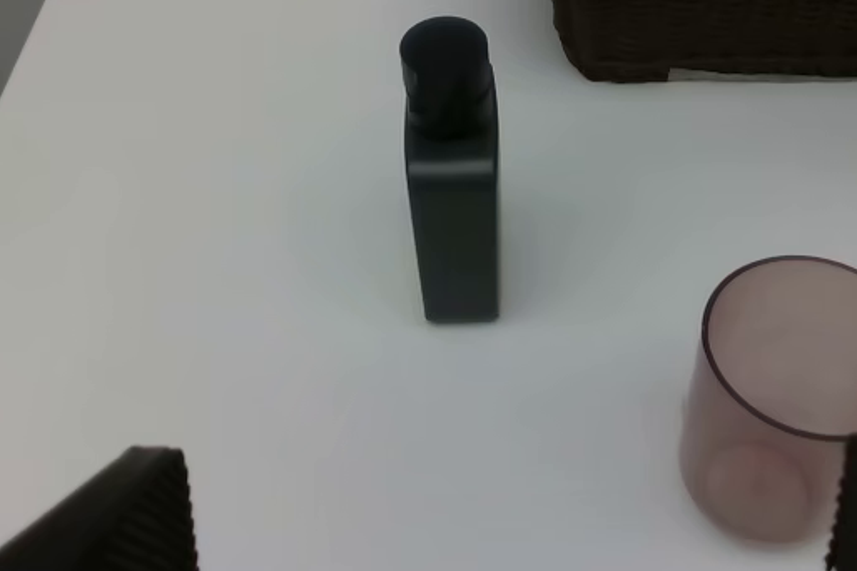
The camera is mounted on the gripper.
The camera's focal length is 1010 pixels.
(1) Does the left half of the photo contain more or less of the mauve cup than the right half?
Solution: less
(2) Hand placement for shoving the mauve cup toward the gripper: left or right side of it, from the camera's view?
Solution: right
